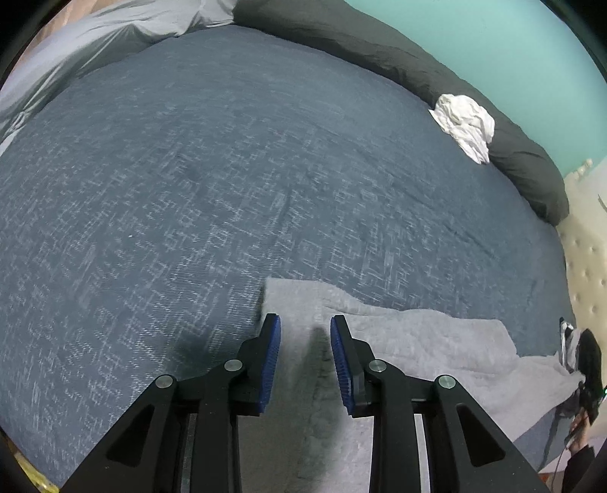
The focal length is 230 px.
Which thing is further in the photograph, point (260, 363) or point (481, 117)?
point (481, 117)

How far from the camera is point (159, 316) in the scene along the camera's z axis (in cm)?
15.0

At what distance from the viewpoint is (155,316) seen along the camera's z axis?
0.148 m

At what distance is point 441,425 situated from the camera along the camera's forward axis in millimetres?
49

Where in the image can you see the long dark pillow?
[379,61]

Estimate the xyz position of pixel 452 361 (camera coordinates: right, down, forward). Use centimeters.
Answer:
(13.3, 9.5, 16.5)

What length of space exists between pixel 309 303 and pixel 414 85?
0.814 m

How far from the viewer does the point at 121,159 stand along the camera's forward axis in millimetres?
184

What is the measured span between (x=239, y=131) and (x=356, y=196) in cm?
17.0

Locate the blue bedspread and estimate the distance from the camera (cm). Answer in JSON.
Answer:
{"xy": [190, 190], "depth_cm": 20.2}

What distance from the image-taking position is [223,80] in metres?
0.311

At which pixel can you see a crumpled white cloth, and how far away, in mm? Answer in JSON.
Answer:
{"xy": [465, 125], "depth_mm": 559}

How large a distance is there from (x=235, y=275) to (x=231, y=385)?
12.7 cm

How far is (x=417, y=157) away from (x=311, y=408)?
0.453 meters

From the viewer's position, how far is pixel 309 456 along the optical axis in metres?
0.115

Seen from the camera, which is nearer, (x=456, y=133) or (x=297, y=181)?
(x=297, y=181)

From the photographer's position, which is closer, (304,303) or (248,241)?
(304,303)

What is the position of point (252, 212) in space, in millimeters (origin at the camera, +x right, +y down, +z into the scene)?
(-51, -43, 217)

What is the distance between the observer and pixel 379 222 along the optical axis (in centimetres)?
27.2

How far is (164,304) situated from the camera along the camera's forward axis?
0.155 m
